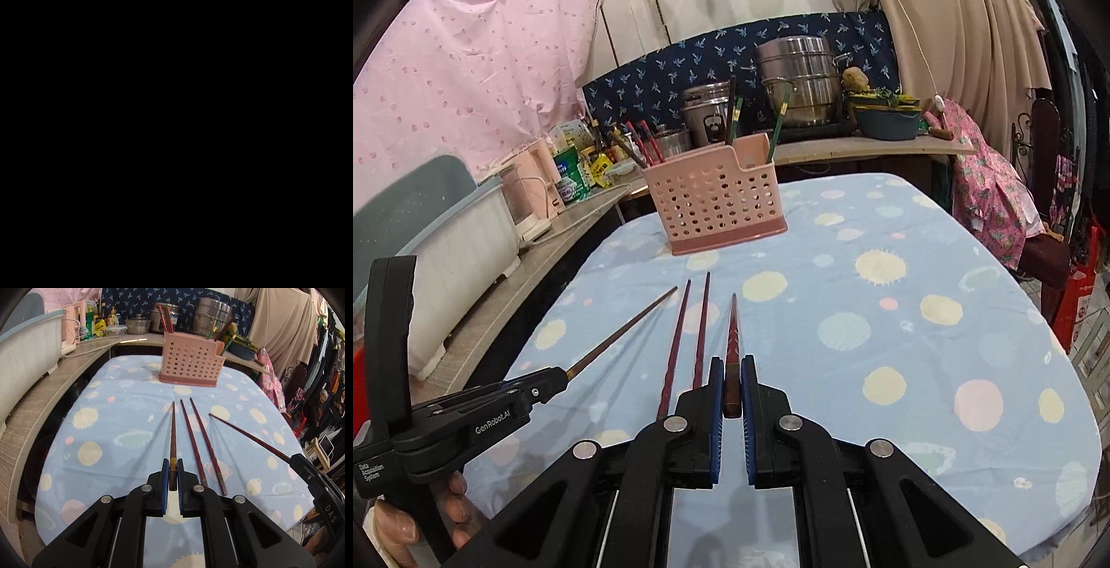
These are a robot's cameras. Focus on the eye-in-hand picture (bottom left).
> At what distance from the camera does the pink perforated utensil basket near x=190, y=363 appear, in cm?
33.4 centimetres
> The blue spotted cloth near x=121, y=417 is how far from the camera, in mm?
256 millimetres
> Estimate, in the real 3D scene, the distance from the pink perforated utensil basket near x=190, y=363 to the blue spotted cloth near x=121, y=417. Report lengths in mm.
232 millimetres
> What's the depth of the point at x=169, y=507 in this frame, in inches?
6.3 inches
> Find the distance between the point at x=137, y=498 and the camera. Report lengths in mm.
68 millimetres
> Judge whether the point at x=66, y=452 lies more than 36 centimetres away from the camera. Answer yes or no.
no
